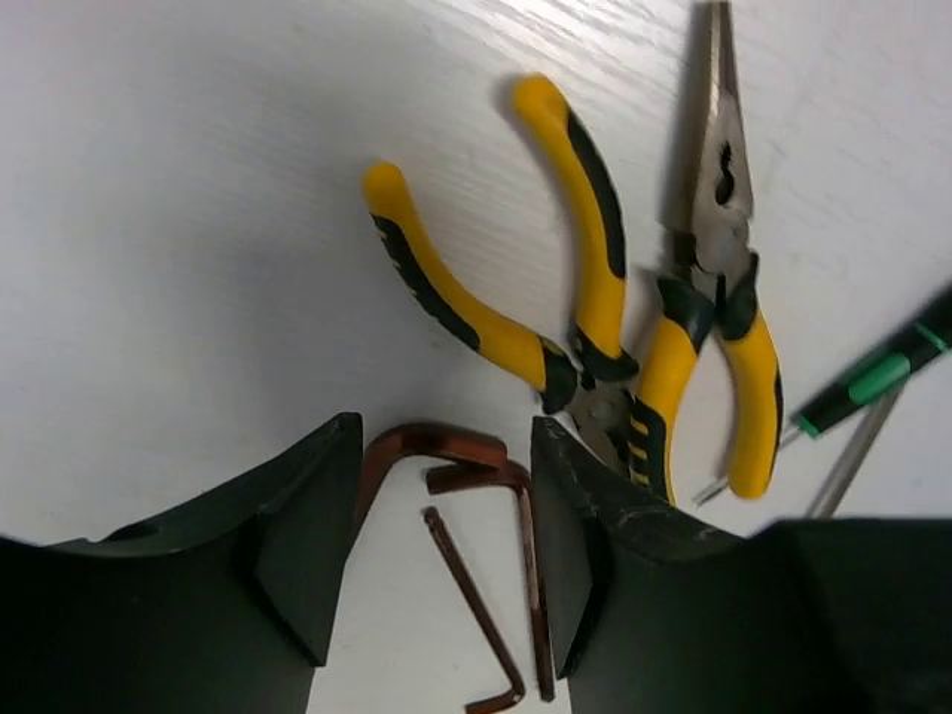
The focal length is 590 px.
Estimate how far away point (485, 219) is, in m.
0.17
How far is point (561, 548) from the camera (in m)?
0.10
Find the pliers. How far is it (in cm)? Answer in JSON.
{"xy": [708, 290], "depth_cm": 17.1}
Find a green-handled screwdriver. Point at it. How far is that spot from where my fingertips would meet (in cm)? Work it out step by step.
Where the fingertips would meet: at (443, 428), depth ≈ 14.9 cm
Green-handled screwdriver: at (924, 338), depth ≈ 19.3 cm
Ahead = object depth - fingertip depth = 19.3 - 14.9 = 4.4 cm
Right of the fingertips ≈ 15.9 cm
Down from the fingertips ≈ -2.5 cm
Distance = √(ahead² + right² + down²) = √(4.4² + 15.9² + (-2.5)²) = 16.7 cm
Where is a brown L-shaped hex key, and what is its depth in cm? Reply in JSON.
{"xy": [461, 476], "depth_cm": 21.1}
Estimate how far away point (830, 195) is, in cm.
17.1
